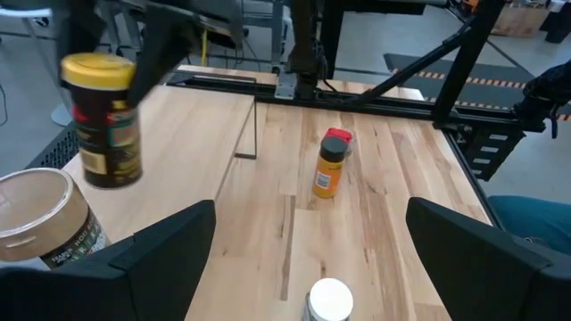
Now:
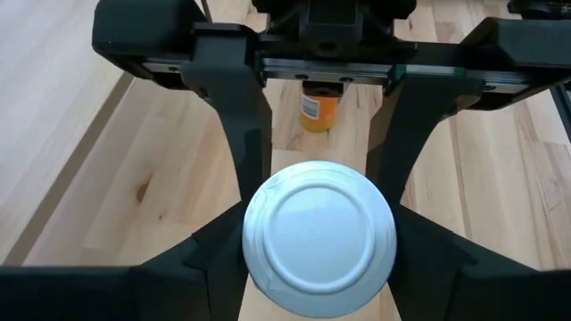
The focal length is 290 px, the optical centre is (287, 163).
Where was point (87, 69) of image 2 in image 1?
[211, 150]
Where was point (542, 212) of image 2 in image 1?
hidden
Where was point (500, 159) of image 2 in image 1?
hidden
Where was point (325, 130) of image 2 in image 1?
[331, 197]
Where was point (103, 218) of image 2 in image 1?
hidden
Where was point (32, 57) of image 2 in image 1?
[174, 142]
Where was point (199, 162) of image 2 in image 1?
[247, 217]
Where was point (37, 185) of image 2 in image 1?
hidden
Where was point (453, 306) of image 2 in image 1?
on the gripper
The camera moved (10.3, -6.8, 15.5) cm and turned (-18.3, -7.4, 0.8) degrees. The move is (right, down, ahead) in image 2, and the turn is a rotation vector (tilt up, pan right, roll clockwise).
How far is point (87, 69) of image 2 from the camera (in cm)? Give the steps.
In image 1: (211, 150)
Lens distortion: small
Corrected for the turn = (211, 150) rotated by (18.3, 7.4, -0.8) degrees = (246, 55)
Shift in x = 246 − 87 = 159 px
Pixels from centre = 246 − 287 = -41 px
Depth = (focal length × move right − pixels from centre × move ahead) / shift = (290 × 10.3 − (-41) × 15.5) / 159 = (2987 − (-635.5)) / 159 = 3622.5 / 159 = 22.8 cm
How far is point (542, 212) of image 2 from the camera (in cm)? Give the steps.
In image 1: hidden, so can't triangulate
Estimated depth ≈ 30.9 cm
